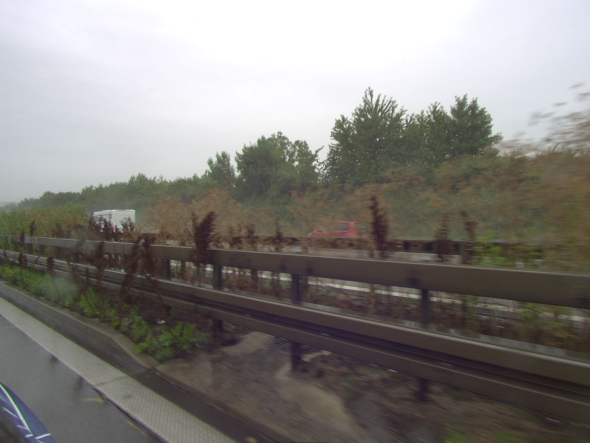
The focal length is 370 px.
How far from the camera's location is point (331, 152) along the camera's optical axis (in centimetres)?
3956

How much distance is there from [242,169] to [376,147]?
16.9 m

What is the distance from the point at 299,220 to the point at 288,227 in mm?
265

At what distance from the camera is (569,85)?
266 centimetres

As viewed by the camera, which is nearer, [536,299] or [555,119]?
[536,299]

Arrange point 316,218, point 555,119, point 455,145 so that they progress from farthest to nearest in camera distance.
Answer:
point 455,145
point 316,218
point 555,119

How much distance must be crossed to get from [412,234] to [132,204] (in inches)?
2920

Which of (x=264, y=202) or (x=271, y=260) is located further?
(x=264, y=202)

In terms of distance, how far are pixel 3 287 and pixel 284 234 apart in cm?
747

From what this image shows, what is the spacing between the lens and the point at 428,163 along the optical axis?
32.6 meters

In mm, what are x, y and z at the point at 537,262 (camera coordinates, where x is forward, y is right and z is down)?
(3304, 2220, 365)

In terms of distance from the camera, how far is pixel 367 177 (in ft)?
110

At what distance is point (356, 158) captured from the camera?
35.1 metres

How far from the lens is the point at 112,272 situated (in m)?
10.1

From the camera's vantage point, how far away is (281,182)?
4069 centimetres

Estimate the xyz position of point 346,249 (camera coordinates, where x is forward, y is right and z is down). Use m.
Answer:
(5.77, 0.81, 0.43)

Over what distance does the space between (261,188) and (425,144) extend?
19465 mm

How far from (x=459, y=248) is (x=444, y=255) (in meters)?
0.28

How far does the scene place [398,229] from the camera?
13.3ft

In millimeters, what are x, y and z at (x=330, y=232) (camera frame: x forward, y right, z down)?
(4975, 480, 143)

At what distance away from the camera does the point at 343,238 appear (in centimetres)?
573

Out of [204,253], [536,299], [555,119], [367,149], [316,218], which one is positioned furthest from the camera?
[367,149]

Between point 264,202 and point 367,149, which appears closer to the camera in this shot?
point 367,149
